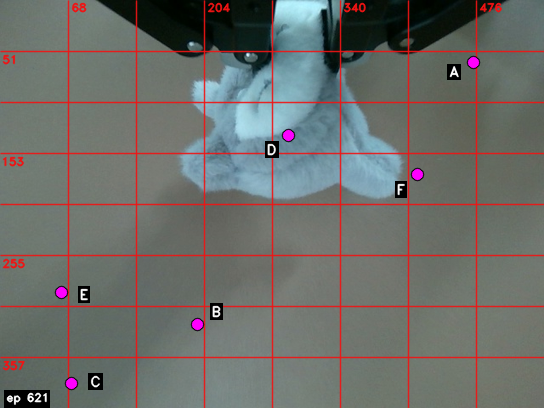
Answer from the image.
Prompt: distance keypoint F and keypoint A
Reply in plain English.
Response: About 14.3 cm.

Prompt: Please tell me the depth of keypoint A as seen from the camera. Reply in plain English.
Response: Estimated at 32.9 cm.

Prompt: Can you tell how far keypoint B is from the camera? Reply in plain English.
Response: 25.1 cm or so.

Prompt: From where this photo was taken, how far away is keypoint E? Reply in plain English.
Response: Maybe 25.3 cm.

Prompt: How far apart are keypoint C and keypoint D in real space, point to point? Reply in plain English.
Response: Just about 24.1 cm.

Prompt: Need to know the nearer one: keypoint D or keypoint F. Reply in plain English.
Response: keypoint D

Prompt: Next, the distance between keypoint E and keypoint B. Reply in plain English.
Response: Just about 10.8 cm.

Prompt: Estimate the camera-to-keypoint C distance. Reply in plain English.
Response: 23.6 cm or so.

